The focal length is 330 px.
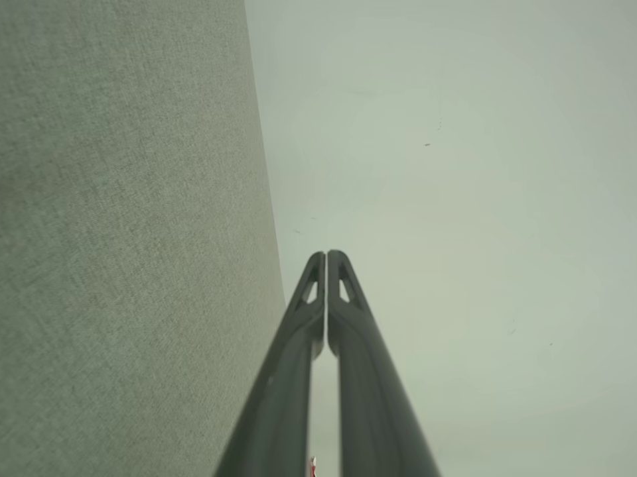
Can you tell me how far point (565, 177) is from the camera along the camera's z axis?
0.470m

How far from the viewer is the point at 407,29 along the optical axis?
0.413 meters

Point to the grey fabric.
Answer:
[68, 239]

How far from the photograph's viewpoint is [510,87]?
435mm

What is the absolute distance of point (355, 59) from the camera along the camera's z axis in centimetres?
42.6
